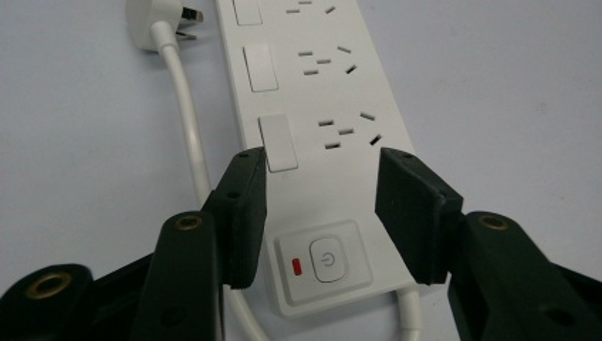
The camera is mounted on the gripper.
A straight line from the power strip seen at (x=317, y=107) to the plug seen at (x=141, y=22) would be 11 centimeters long.
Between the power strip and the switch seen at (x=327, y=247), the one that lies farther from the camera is the power strip.
